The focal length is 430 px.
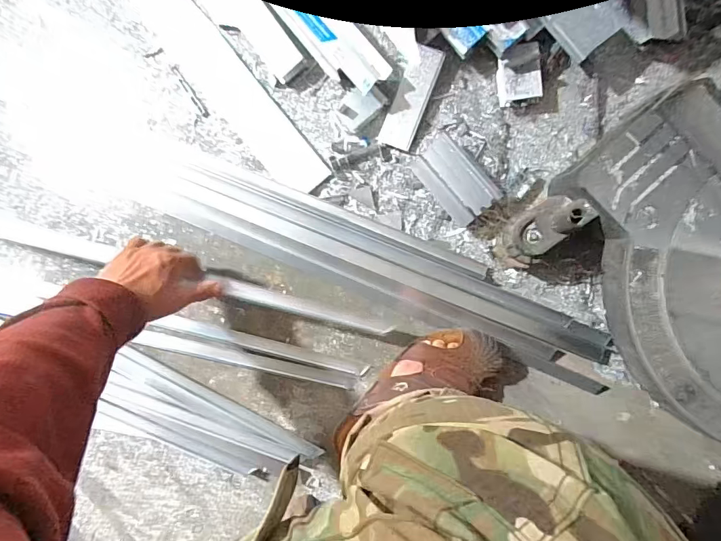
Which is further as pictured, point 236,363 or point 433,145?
point 236,363

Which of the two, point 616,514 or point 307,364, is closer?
point 616,514

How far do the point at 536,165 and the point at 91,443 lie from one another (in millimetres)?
755

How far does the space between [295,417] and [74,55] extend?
0.61 m

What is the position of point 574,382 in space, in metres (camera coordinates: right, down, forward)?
(0.294, 0.153, 0.586)

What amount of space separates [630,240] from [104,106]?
702mm

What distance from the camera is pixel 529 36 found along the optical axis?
0.55 metres

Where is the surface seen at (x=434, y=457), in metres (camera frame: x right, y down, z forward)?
(0.032, 0.081, 0.184)

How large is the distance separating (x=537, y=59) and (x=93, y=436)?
2.649 ft

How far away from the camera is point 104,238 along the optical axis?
2.041 ft

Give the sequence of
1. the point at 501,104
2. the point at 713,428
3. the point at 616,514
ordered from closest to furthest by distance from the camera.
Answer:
the point at 616,514 < the point at 713,428 < the point at 501,104

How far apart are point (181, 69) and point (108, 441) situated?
1.805 ft

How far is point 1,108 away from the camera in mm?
625

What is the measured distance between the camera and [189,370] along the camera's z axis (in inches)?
24.55

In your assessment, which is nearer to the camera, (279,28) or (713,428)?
(713,428)

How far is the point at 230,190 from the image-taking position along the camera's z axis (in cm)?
60.3

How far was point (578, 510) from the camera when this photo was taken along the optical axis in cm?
13.9

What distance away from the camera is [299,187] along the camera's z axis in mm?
599

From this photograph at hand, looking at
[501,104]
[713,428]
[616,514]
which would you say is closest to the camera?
[616,514]

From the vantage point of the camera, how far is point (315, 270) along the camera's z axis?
2.000 ft

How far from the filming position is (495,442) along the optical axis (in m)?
0.17

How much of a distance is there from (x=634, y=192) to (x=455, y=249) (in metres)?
0.22

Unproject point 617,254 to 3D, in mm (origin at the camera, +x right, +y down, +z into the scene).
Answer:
(272, -17, 452)
